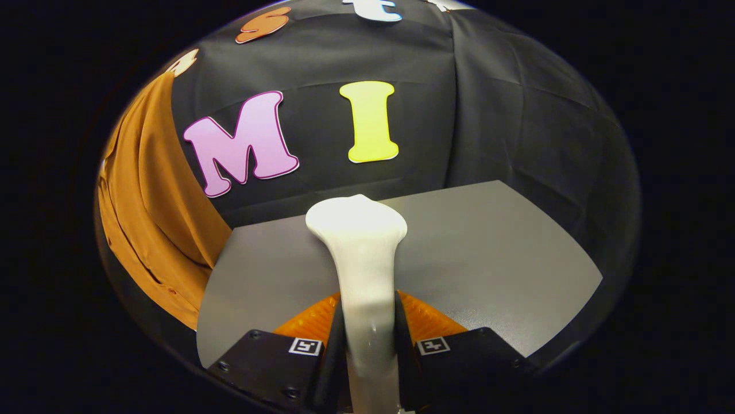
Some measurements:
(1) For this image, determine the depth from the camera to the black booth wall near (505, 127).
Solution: about 19.1 in
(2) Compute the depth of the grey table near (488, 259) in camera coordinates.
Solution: about 6.7 in
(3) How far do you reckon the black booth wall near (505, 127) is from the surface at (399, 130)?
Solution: about 16.1 in
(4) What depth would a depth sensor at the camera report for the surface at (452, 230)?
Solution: about 8.5 in
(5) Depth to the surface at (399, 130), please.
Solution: about 23.5 in
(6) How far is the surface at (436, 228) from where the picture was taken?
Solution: about 8.7 in
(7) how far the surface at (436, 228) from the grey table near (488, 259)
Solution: about 3.1 in
